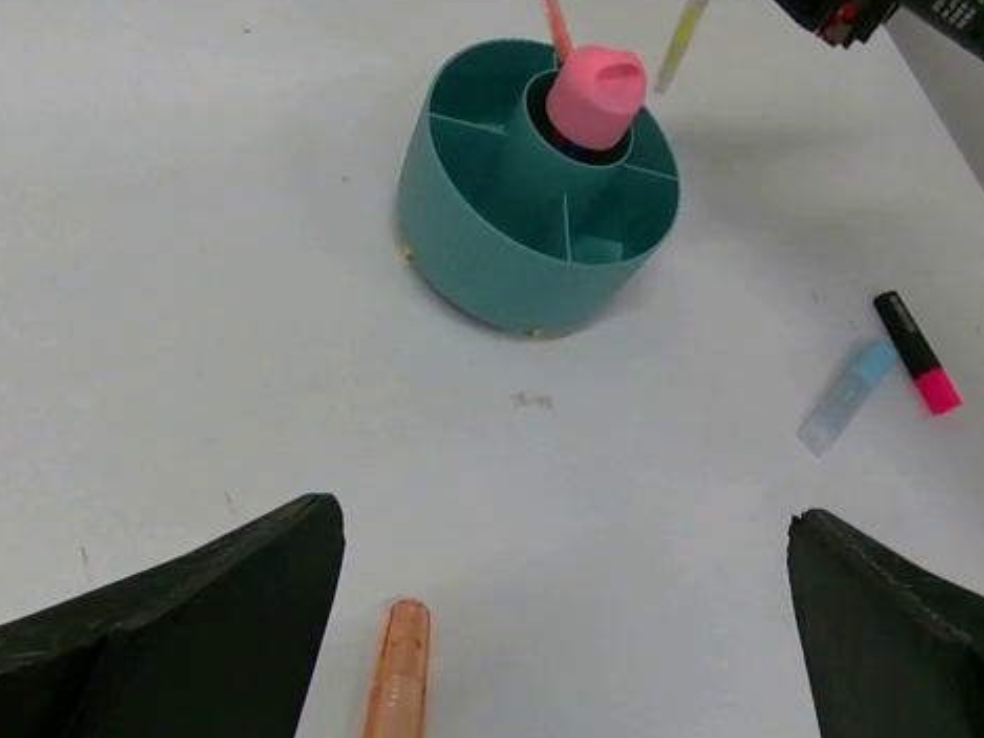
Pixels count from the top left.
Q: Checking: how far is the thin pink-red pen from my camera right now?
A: around 45.6 cm
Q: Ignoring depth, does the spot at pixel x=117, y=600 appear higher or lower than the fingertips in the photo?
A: lower
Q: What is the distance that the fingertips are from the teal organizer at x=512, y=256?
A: around 28.5 cm
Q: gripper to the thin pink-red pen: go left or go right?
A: left
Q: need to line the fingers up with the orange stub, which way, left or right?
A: left
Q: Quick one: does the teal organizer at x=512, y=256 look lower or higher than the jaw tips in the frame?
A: higher
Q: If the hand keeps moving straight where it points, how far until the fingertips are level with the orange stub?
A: around 6.6 cm
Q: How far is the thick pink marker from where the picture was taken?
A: around 38.6 cm
